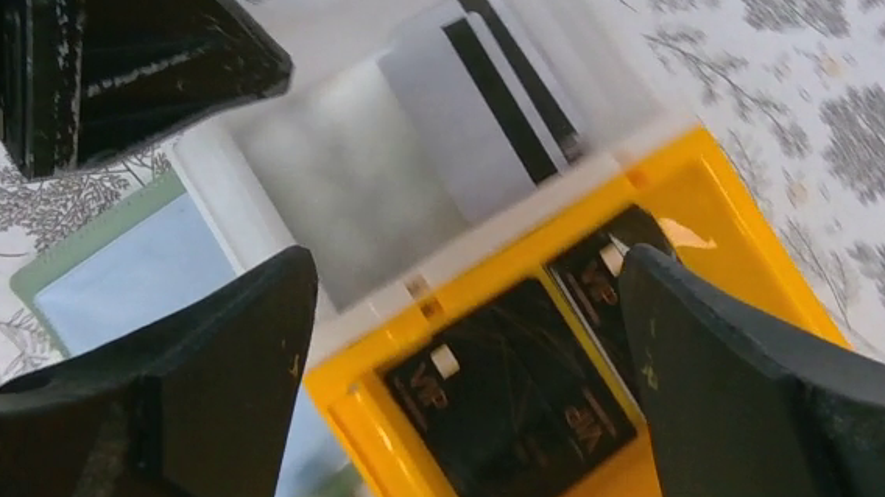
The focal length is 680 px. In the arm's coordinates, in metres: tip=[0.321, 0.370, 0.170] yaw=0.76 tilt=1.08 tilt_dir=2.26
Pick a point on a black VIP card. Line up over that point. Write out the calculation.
Black VIP card: pixel (504, 394)
Where the gripper would land: (440, 279)
Error right in the image ≈ 0.033 m
Error up in the image ≈ -0.047 m
Image right, in the arm's axes = (cos(yaw), sin(yaw)) = (cos(0.76), sin(0.76)) = (0.725, 0.689)
Image up, in the arm's axes = (-sin(yaw), cos(yaw)) = (-0.689, 0.725)
Move = error right * image right + error up * image up = 0.033 * (0.725, 0.689) + (-0.047) * (-0.689, 0.725) = (0.056, -0.011) m
Target = tip + move = (0.321, 0.370) + (0.056, -0.011) = (0.377, 0.359) m
Length of the move = sqrt(0.056^2 + (-0.011)^2) = 0.057 m
Lined up already (within 0.02 m)? 0.057 >= 0.02, so no
